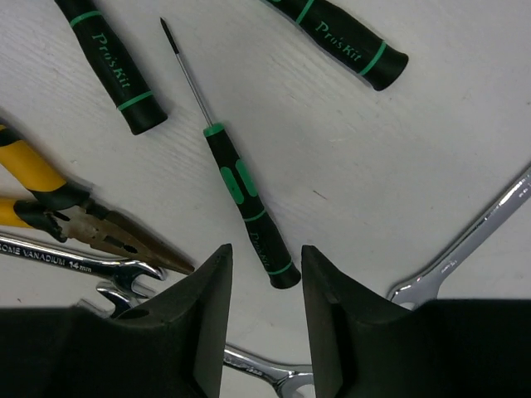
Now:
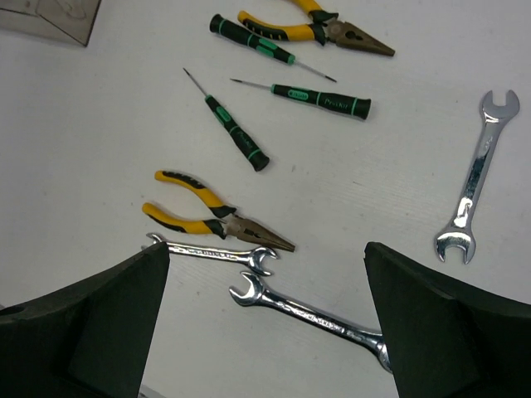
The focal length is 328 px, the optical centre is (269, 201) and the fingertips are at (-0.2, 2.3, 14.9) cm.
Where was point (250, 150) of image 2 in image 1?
[125, 92]
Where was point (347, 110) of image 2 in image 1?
[355, 64]
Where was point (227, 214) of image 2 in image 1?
[70, 206]
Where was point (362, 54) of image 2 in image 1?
out of view
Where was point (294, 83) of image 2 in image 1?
out of view
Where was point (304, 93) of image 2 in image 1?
out of view
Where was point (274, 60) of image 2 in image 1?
out of view
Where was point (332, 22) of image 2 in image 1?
out of view
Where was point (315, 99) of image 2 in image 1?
[299, 11]
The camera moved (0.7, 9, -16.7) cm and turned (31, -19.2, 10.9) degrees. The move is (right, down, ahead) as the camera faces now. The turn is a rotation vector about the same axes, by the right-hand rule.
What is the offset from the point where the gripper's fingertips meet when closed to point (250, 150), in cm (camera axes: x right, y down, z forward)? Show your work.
Match in image 1: (125, 92)
Lens distortion: small
Corrected for the turn = (125, 92) rotated by (-31, 19.2, -10.9) degrees = (246, 293)
Parallax in y = 293 − 150 = 143 px
Pixels from centre = 293 − 201 = 92 px
Depth = (focal length × move down − pixels from centre × move ahead) ÷ parallax = (328 × 9 − 92 × (-16.7)) ÷ 143 = (2952 − (-1536.4)) ÷ 143 = 4488.4 ÷ 143 = 31.4 cm
Right of the camera = (x − centre x) × depth ÷ focal length = (250 − 269) × 31.4 ÷ 328 = -1.8 cm
Down from the camera = (y − centre y) × depth ÷ focal length = (150 − 201) × 31.4 ÷ 328 = -4.9 cm
From the fingertips = (right, down, depth) − fingertips = (-1.8, -4.9, 31.4) − (-0.2, 2.3, 14.9) = (-1.6, -7.2, 16.5) cm
Would the fingertips close on that exact spot? no
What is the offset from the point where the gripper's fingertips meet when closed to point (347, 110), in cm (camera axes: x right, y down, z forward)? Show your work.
Match in image 1: (355, 64)
Lens distortion: small
Corrected for the turn = (355, 64) rotated by (-31, 19.2, -10.9) degrees = (463, 218)
Parallax in x = 463 − 347 = 116 px
Pixels from centre = 463 − 269 = 194 px
Depth = (focal length × move right − pixels from centre × move ahead) ÷ parallax = (328 × 0.7 − 194 × (-16.7)) ÷ 116 = (229.6 − (-3239.8)) ÷ 116 = 3469.4 ÷ 116 = 29.9 cm
Right of the camera = (x − centre x) × depth ÷ focal length = (347 − 269) × 29.9 ÷ 328 = 7.1 cm
Down from the camera = (y − centre y) × depth ÷ focal length = (110 − 201) × 29.9 ÷ 328 = -8.3 cm
From the fingertips = (right, down, depth) − fingertips = (7.1, -8.3, 29.9) − (-0.2, 2.3, 14.9) = (7.3, -10.6, 15.0) cm
Would the fingertips close on that exact spot? no
